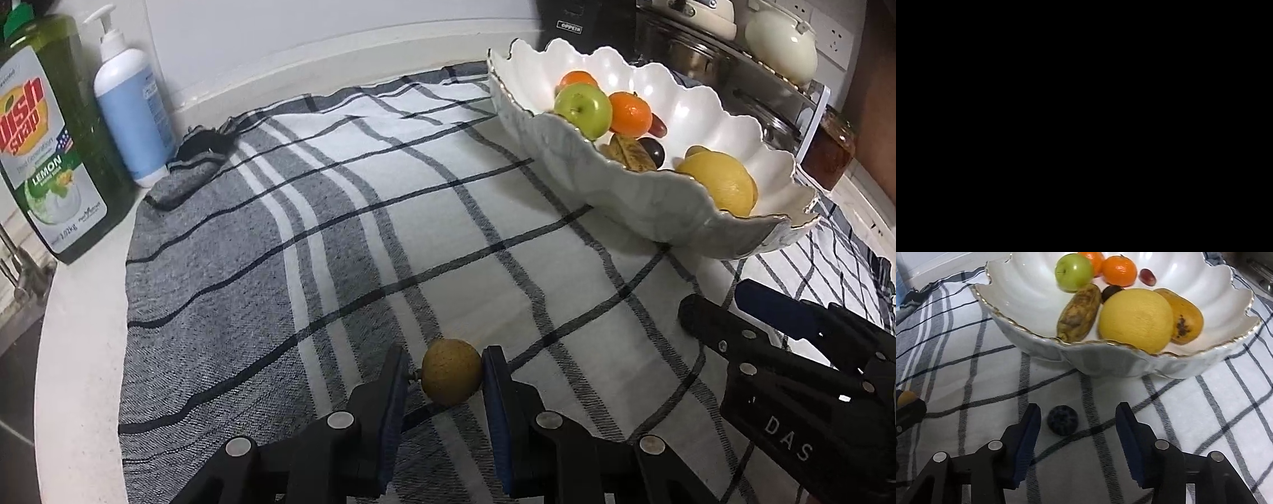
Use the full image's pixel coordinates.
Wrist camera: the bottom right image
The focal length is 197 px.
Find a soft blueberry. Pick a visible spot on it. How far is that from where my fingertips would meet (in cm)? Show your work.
Where the fingertips would meet: at (1079, 410), depth ≈ 12.9 cm
Soft blueberry: at (1063, 419), depth ≈ 12.4 cm
Forward = object depth - fingertip depth = 12.4 - 12.9 = -0.5 cm
Right of the fingertips ≈ -1.1 cm
Down from the fingertips ≈ 0.5 cm
Straight-line distance = sqrt(forward^2 + right^2 + down^2) = sqrt((-0.5)^2 + (-1.1)^2 + 0.5^2) = 1.3 cm
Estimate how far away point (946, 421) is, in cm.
13.3
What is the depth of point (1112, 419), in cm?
13.5
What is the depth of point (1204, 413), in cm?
13.0
